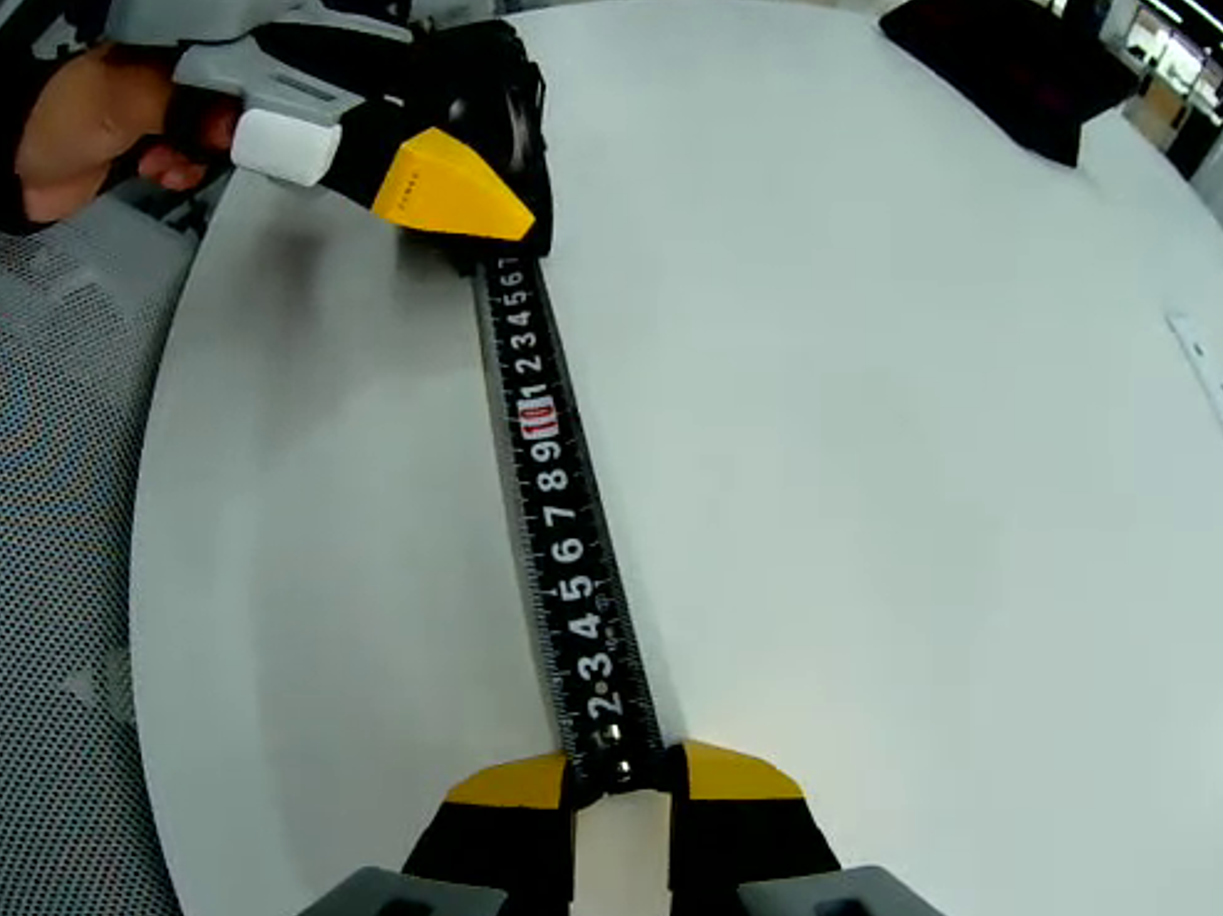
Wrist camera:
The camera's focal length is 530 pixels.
Find the true width of the black tape measure. Round it.
Answer:
2cm
